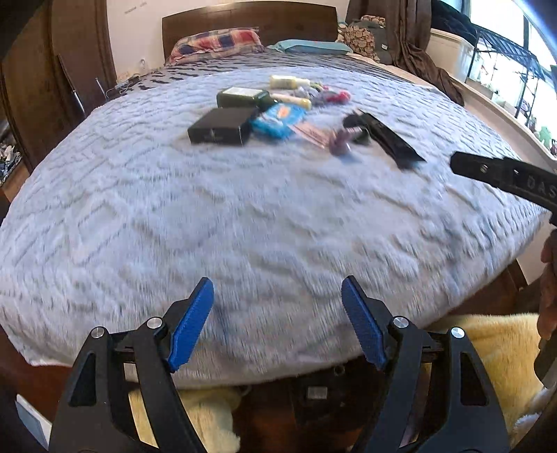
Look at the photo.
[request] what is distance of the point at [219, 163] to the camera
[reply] 20.0 cm
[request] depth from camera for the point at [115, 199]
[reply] 16.7 cm
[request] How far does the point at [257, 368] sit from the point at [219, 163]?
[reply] 17.9 cm
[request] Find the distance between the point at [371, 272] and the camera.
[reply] 13.5 cm
